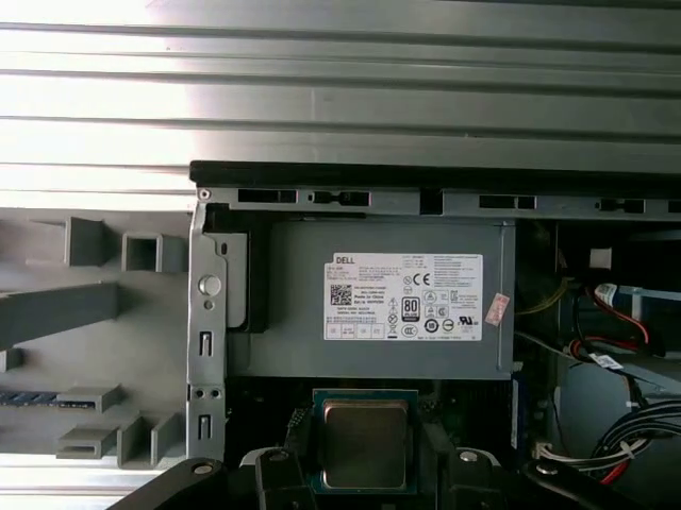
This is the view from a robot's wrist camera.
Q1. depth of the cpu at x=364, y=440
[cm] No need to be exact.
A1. 15 centimetres

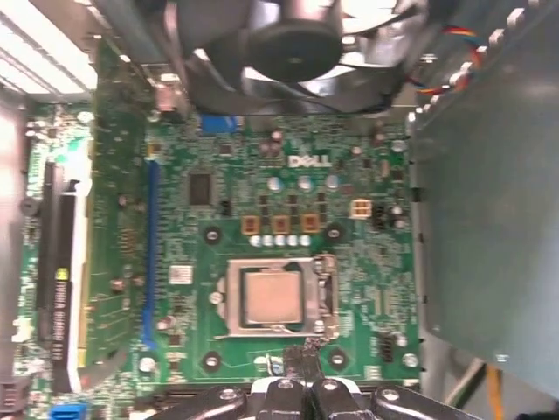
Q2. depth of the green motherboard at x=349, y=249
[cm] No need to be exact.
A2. 21 centimetres

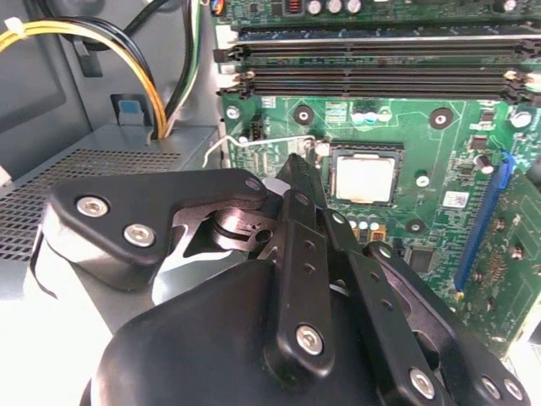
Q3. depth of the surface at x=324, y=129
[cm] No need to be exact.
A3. 20 centimetres

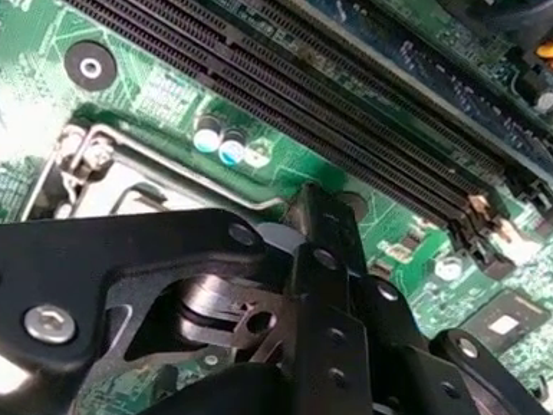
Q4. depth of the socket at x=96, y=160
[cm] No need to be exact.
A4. 15 centimetres

